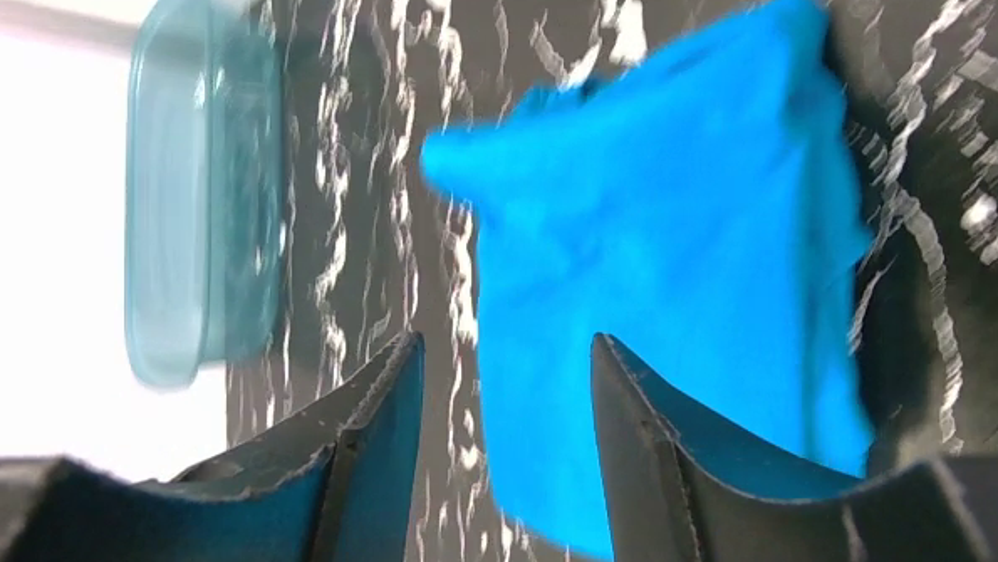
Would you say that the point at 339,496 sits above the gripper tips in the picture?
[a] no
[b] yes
a
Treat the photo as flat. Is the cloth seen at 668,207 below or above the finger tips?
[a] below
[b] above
b
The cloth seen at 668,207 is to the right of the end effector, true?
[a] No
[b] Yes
b
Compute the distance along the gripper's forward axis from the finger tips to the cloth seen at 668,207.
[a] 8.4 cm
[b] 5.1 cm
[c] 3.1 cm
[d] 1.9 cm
a
